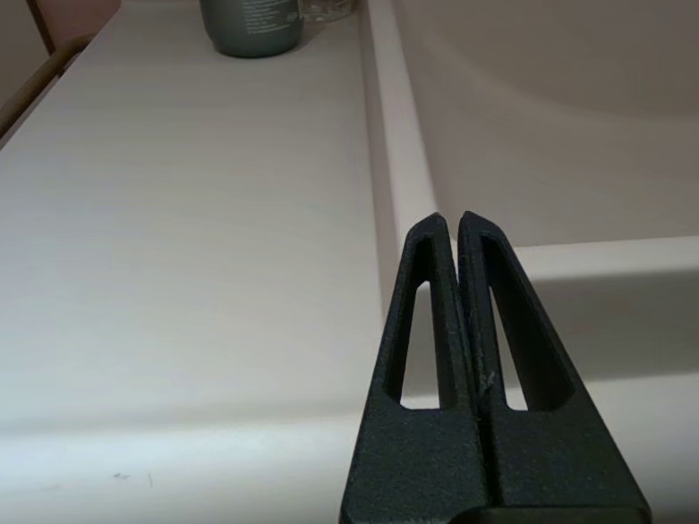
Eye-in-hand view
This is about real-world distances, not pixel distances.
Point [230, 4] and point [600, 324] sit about 34 centimetres from each other.
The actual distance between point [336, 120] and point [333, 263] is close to 13 centimetres.
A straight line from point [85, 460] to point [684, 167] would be 44 centimetres long.
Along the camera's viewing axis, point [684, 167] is 43 centimetres out.
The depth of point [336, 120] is 37 centimetres.
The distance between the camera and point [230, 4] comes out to 41 centimetres.
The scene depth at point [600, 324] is 18 centimetres.
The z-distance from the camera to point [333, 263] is 28 centimetres.
